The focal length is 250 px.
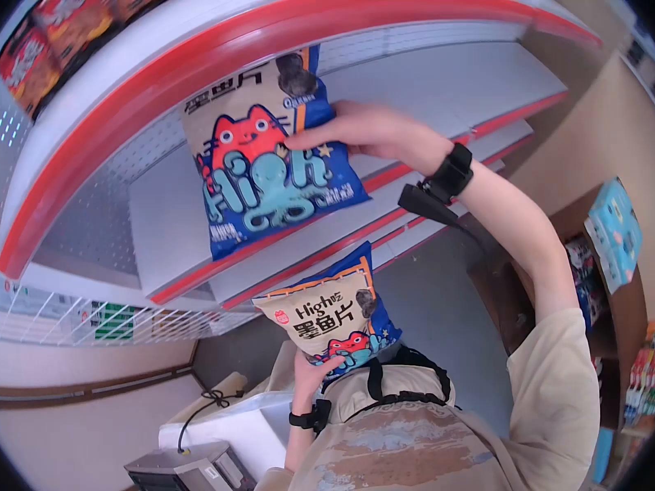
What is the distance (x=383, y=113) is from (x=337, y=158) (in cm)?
7.1

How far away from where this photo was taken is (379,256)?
1.338m

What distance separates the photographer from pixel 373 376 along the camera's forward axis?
49.5 centimetres

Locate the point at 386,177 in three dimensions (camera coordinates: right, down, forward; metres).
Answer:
(0.104, -0.117, 0.420)

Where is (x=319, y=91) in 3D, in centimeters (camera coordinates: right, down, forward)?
(-0.8, -16.7, 23.8)

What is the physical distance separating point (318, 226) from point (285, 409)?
484 mm

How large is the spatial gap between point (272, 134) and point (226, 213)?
0.098 metres

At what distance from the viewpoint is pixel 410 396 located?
1.374ft

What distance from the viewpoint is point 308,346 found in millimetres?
411

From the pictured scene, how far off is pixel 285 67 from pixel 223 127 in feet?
0.291

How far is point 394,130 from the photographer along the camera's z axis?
8.78 inches

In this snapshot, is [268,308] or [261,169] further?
[268,308]

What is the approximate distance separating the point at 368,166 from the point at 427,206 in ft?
0.534

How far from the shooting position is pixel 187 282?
0.377m

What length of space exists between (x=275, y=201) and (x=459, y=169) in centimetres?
19.1

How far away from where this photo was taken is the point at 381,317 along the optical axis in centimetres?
45.4

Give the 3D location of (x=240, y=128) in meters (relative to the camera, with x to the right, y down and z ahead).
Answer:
(-0.086, -0.115, 0.219)

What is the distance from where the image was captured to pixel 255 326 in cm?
146.7

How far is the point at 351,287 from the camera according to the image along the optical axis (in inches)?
15.70
